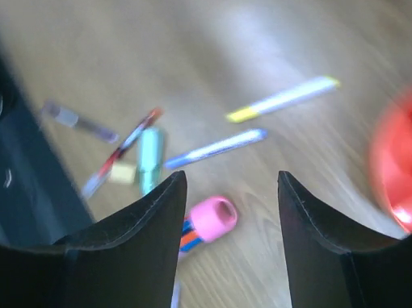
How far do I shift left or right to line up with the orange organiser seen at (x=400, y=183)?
right 13.9 cm

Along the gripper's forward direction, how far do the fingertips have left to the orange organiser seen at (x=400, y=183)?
6.0 cm

